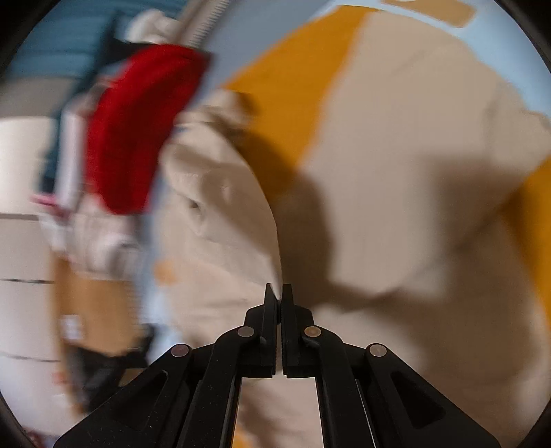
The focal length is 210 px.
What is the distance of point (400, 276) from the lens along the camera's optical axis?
0.347 ft

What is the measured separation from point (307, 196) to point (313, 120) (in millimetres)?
65

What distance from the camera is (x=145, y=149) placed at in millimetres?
491

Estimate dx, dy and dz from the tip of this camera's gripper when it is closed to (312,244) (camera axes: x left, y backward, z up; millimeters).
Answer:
(-25, -25, 28)

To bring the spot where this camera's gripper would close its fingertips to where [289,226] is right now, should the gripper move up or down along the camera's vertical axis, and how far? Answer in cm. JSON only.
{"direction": "up", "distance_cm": 4.2}

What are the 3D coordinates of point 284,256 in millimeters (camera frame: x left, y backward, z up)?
(-7, -173, -19)

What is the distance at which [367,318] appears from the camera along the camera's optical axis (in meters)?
0.118

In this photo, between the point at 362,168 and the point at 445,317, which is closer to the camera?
the point at 445,317

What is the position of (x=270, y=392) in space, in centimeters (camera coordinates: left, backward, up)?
(0.7, -17.8, -16.6)

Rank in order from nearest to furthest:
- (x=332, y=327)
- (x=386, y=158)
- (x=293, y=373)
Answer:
(x=293, y=373) < (x=386, y=158) < (x=332, y=327)

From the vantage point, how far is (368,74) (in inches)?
4.47

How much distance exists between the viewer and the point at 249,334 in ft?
0.259

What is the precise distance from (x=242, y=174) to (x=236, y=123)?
0.305 feet

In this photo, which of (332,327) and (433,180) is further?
(332,327)

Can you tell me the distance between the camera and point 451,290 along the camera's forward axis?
8.2cm

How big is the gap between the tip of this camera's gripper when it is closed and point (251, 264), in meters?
0.028

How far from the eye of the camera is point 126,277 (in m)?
0.934

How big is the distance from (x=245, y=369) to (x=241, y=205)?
0.104 metres

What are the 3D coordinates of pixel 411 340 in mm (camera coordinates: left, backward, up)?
(-79, -95, -63)

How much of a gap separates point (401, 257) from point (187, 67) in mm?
570

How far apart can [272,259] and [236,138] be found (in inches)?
5.90

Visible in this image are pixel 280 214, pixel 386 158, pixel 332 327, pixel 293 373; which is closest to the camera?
pixel 293 373

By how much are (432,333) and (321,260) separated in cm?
9.1

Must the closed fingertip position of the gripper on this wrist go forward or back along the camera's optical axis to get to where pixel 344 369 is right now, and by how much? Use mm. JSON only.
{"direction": "back", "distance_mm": 71}

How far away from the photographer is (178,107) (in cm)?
44.3

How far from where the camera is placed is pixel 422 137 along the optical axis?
9.5 centimetres

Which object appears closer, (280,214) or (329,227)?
(329,227)
